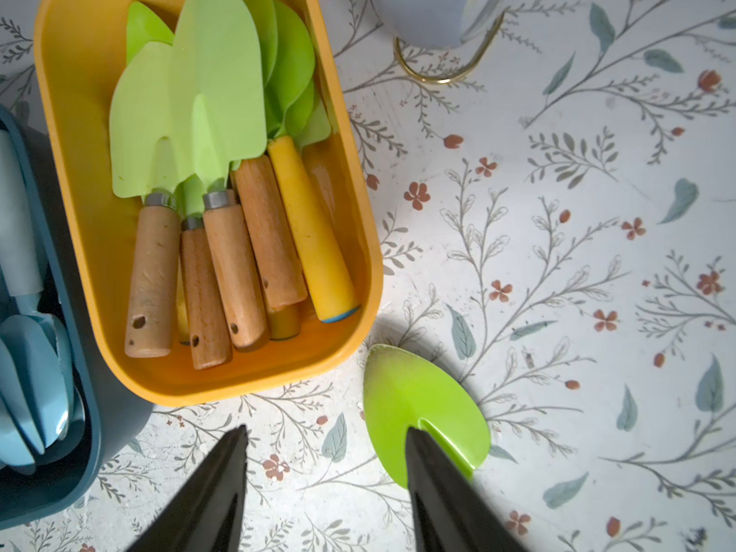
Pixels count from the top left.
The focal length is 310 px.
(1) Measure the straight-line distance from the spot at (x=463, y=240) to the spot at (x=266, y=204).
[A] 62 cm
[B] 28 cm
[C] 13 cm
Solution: C
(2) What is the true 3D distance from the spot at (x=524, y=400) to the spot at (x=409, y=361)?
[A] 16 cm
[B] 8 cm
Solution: B
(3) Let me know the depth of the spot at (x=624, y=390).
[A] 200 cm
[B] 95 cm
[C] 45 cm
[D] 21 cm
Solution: D
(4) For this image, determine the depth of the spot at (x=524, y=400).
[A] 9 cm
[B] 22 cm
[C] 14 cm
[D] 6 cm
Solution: B
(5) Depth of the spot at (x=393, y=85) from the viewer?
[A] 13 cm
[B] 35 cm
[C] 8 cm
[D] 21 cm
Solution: D
